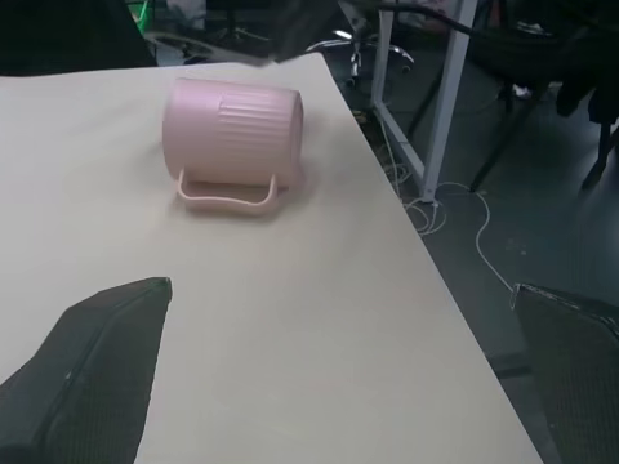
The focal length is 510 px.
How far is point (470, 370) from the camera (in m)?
0.295
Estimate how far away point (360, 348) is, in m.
0.306
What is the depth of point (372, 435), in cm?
26.3
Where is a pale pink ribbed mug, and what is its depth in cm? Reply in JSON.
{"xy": [230, 133], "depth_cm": 38.0}
